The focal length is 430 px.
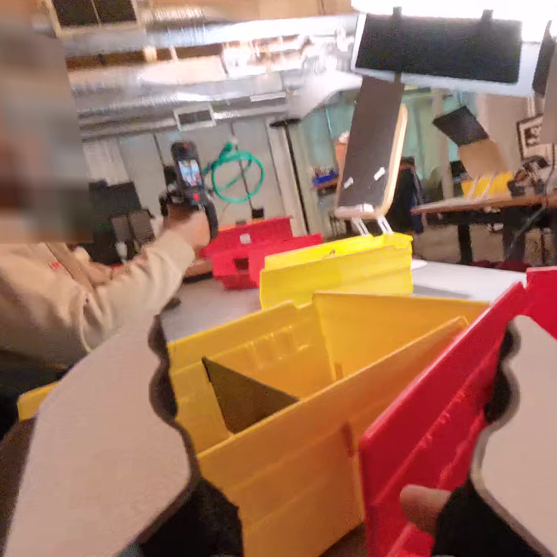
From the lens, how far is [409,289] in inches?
31.34

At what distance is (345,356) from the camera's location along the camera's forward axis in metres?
0.440

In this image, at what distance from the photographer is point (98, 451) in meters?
0.078

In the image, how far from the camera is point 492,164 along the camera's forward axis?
102.24 inches

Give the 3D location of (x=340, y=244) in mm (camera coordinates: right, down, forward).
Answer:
(151, -69, 1016)

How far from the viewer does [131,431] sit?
82 mm

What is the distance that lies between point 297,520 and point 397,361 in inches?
4.05

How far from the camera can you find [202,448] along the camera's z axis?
38.4 centimetres

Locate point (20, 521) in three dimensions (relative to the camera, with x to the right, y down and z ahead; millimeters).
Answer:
(-38, 37, 67)

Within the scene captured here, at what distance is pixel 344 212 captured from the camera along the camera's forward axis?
112.4 centimetres

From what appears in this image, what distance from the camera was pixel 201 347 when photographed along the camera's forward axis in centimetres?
39.6

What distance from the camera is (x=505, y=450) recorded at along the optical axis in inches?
2.75

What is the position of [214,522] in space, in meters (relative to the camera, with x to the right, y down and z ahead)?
(-0.021, 0.086, 0.144)
